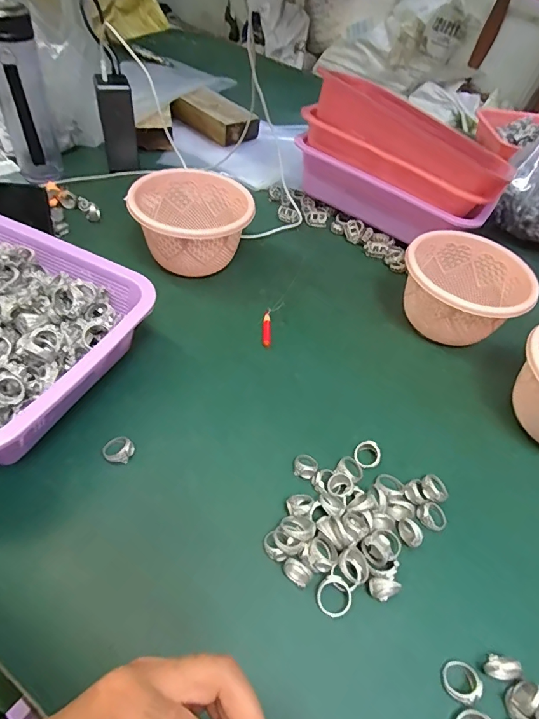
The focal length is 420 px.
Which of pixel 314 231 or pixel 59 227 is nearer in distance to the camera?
pixel 59 227

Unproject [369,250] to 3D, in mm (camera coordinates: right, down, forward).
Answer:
(151, -165, 636)

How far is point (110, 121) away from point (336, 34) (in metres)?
1.679

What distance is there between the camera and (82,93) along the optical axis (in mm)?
714

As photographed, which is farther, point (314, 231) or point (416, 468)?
point (314, 231)

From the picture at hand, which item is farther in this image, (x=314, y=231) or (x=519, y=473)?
(x=314, y=231)

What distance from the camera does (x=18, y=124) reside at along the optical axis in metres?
0.614

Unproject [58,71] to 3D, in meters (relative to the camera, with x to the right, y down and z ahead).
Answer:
(-0.315, -0.430, 0.630)

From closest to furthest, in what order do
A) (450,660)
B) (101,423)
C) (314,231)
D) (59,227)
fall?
(450,660) → (101,423) → (59,227) → (314,231)

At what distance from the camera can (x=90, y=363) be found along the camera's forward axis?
1.119 ft

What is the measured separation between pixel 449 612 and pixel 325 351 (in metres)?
0.277

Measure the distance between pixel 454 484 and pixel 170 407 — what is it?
0.929 ft

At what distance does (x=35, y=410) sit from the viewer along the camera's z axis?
303mm

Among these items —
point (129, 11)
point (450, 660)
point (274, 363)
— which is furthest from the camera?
point (129, 11)

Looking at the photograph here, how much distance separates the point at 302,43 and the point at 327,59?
0.135 m

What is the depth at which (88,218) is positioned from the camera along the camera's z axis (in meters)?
0.614

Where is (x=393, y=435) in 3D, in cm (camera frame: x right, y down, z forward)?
(12.9, 7.9, 43.8)

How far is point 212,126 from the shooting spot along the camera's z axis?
811mm

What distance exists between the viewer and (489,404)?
18.68 inches

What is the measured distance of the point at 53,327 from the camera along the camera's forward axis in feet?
1.215

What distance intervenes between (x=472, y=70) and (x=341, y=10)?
2.011 feet

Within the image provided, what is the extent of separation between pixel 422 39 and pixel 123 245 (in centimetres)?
161.0

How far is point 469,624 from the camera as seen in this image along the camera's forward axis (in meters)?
0.321
